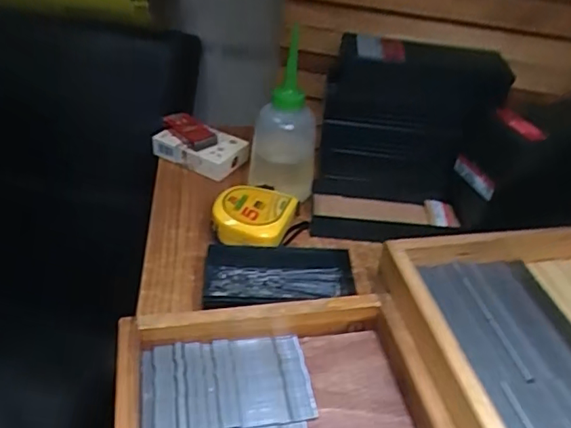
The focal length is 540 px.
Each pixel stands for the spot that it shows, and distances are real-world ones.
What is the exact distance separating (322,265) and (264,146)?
135 mm

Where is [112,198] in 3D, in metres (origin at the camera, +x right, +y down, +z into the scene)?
(-0.249, -0.023, 0.786)

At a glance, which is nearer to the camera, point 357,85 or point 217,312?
point 217,312

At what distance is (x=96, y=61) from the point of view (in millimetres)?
720

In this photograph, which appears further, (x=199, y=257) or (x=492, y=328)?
(x=199, y=257)

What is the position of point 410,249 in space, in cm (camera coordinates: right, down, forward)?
(9.7, 2.7, 41.9)

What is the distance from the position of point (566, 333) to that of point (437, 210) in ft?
0.581

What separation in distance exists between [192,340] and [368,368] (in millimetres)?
129

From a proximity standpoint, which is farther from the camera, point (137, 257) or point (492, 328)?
point (137, 257)

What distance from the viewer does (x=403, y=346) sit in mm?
379

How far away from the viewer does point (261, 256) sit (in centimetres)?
46.2

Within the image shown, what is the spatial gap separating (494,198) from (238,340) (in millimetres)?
243

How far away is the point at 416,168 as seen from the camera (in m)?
0.541

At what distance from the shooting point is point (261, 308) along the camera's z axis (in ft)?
1.297

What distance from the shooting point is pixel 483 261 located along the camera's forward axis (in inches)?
17.25

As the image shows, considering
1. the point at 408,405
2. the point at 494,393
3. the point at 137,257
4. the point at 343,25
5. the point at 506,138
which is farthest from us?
the point at 137,257

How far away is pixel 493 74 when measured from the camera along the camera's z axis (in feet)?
1.579

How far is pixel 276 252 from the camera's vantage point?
18.27 inches

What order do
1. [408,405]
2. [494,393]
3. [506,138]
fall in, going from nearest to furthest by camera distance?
[494,393], [408,405], [506,138]

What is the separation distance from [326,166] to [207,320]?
0.705 ft

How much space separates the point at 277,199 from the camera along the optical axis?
0.496 m

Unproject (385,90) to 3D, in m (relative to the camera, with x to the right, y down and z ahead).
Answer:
(0.091, -0.113, 0.496)

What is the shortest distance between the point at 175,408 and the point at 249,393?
0.160 ft
